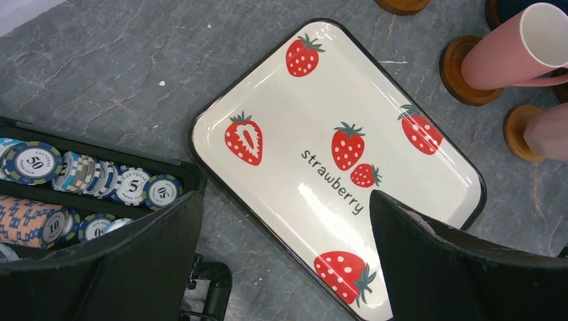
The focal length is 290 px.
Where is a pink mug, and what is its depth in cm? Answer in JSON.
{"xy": [521, 51], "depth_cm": 33.5}
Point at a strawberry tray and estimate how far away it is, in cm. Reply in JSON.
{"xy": [314, 135], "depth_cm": 38.1}
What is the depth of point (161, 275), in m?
0.099
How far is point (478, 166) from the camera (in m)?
0.427
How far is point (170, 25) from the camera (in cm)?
36.7
